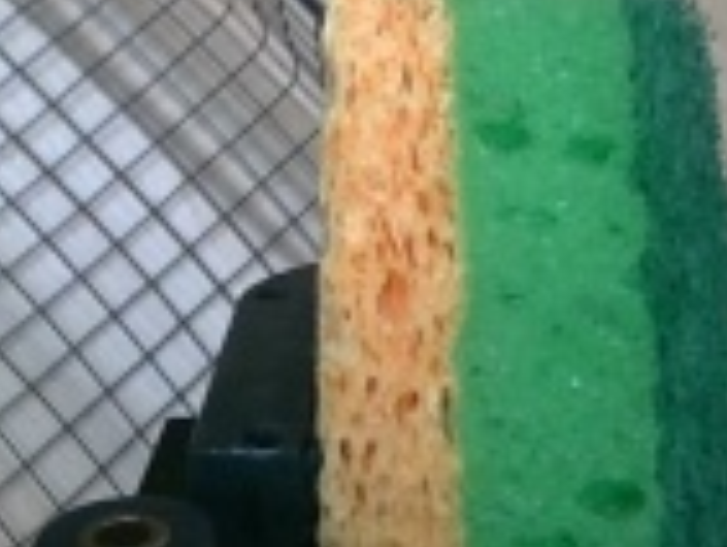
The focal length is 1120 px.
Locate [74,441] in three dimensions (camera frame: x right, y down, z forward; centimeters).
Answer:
(-7.0, 4.1, 27.2)

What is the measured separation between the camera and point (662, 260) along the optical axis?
0.074 meters

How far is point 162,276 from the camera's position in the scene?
28.5 centimetres

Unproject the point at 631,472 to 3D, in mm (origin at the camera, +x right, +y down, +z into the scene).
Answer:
(17, 13, 70)

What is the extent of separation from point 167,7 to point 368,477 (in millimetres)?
249

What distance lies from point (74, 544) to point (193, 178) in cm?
22.3

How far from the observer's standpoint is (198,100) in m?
0.296

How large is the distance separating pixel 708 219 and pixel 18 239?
0.236 m

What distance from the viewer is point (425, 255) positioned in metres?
0.075

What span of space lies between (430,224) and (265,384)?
0.068ft

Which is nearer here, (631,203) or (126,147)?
(631,203)

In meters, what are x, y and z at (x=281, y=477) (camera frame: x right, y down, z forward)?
(-0.006, 0.014, 0.078)

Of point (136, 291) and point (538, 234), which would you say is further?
point (136, 291)

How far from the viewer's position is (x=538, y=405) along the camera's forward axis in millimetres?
71

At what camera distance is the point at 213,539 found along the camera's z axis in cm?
7.4

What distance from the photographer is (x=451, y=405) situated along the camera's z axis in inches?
2.84

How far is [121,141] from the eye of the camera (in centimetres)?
29.2

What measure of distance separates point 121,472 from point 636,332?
218 mm

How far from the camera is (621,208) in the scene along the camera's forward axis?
0.075 meters

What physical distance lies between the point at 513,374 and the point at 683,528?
14 mm
